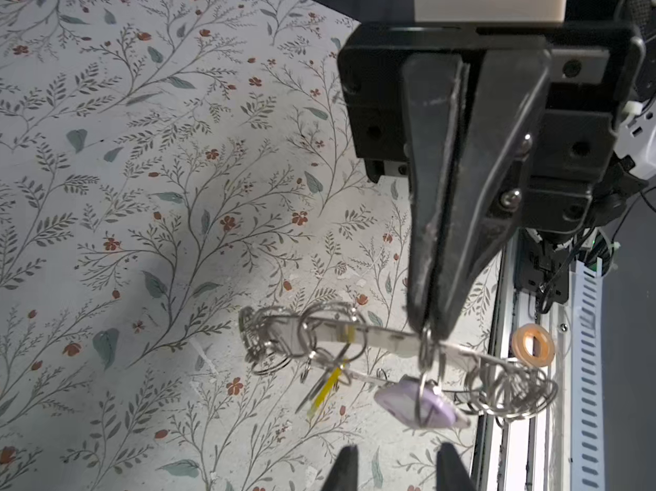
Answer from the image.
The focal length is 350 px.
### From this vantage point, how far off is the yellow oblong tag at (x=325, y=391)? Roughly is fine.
13 inches

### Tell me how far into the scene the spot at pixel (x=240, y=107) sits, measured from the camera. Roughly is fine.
19 inches

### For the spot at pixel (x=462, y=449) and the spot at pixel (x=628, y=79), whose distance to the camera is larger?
The spot at pixel (x=462, y=449)

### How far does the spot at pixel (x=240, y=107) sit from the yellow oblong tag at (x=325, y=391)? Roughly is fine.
14 inches

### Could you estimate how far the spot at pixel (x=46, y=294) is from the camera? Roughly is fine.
15 inches

